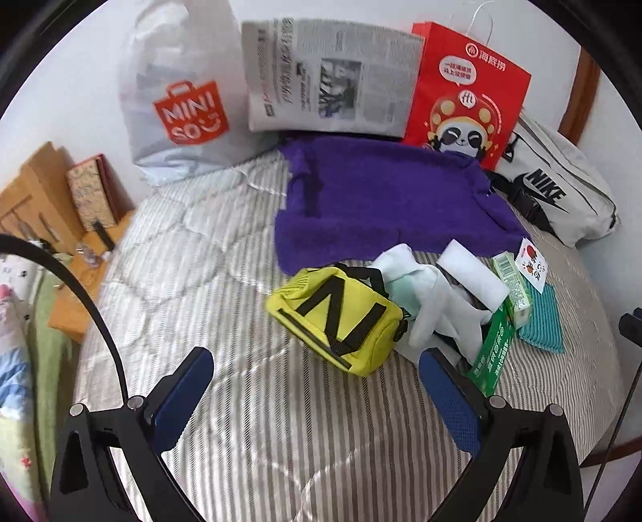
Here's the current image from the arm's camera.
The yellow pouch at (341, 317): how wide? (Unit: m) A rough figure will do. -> 0.11 m.
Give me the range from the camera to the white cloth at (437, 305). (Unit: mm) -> 187 mm.
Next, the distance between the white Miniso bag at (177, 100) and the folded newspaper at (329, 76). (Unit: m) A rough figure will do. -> 0.22 m.
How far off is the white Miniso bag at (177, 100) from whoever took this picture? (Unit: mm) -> 204 mm.
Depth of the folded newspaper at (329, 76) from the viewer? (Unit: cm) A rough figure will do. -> 28 cm.
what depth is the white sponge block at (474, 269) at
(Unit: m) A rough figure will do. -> 0.20 m.
